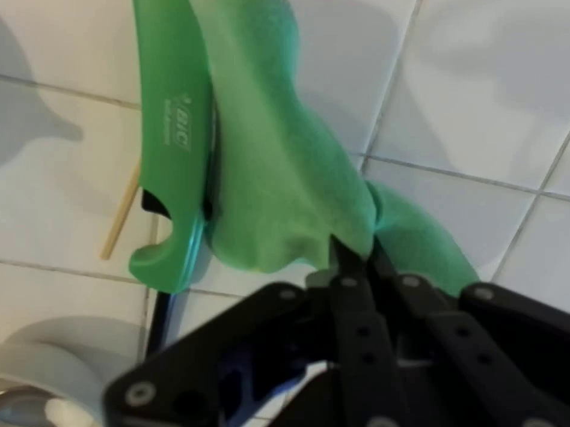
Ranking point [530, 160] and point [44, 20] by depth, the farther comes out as point [530, 160].
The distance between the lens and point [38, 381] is 23.3 cm.
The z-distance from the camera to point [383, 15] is 22.1 cm.
